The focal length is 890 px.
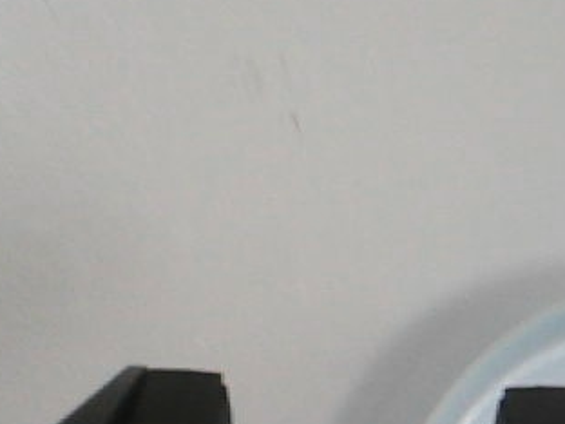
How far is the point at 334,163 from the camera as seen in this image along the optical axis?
264mm

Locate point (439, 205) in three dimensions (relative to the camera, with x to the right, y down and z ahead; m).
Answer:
(0.048, -0.002, 0.267)

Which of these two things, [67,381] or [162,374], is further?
[67,381]

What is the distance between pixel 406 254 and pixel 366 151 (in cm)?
3.3

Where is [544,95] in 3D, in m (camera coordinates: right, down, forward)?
(0.083, -0.037, 0.275)

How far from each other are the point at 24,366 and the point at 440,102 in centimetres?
14.1

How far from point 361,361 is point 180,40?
0.349ft

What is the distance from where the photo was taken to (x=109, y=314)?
252 mm

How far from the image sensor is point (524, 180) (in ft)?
0.891

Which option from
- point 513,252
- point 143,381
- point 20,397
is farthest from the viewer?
point 513,252

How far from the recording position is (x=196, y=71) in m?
0.261

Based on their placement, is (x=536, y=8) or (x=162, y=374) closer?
(x=162, y=374)

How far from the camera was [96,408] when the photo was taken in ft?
0.341

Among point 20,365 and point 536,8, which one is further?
point 536,8

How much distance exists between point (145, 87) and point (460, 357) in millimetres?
121

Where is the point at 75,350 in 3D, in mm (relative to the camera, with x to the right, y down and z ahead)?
(-56, 38, 250)

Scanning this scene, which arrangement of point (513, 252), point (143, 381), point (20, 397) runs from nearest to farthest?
point (143, 381) → point (20, 397) → point (513, 252)

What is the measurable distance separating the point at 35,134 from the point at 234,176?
5.5 centimetres

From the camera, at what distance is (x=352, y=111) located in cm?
26.6

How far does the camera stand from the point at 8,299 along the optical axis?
0.249 metres

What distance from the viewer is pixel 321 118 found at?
10.43 inches

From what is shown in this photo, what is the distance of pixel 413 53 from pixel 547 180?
58 mm

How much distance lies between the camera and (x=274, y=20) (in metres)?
0.266
